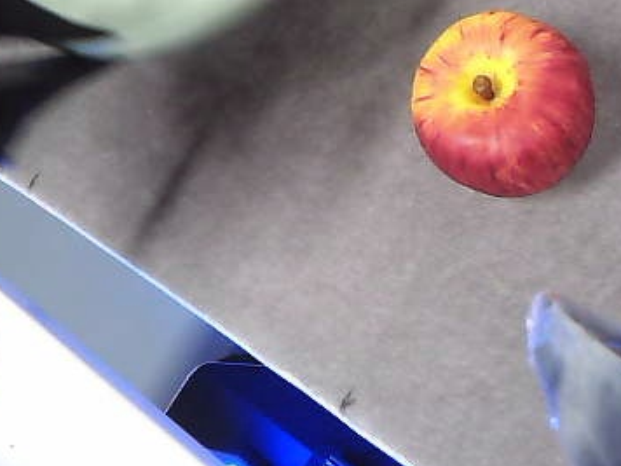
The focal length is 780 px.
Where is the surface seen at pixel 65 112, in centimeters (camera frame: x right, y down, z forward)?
(-14.1, -6.9, 44.3)

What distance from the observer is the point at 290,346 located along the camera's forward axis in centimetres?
36.6

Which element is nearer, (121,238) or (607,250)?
(607,250)

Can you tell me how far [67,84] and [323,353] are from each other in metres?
0.165

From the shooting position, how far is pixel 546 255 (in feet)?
1.107

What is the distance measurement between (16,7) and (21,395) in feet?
0.661

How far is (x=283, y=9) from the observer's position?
1.342 ft

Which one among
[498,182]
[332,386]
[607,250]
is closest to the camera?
[498,182]

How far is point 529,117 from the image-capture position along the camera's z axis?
0.947ft

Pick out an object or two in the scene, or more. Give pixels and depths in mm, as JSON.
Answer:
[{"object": "apple", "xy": [503, 102], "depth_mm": 296}]

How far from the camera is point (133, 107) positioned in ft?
1.402

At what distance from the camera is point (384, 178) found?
1.213ft

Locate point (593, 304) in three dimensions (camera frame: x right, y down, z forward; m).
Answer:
(0.113, 0.028, 0.327)

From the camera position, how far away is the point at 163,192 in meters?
0.409

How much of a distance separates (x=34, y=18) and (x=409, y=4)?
0.591 ft

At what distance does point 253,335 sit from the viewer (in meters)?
0.373

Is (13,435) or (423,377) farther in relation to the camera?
(13,435)

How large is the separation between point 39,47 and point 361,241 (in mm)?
169
